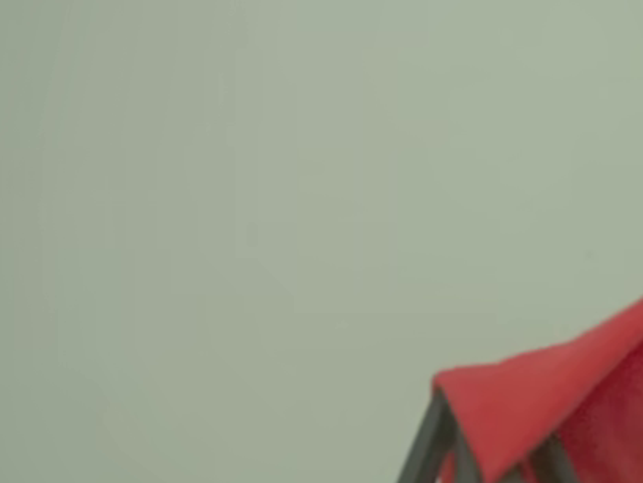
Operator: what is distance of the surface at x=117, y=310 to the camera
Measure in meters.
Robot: 0.667 m
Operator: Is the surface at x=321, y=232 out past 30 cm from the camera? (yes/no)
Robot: yes
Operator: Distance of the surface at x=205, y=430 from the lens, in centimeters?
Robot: 67.1 cm
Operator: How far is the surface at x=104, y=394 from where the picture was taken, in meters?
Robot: 0.658 m
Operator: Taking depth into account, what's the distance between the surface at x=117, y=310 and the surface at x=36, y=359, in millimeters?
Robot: 70 mm
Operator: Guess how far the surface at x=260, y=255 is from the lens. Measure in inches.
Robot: 27.4 in
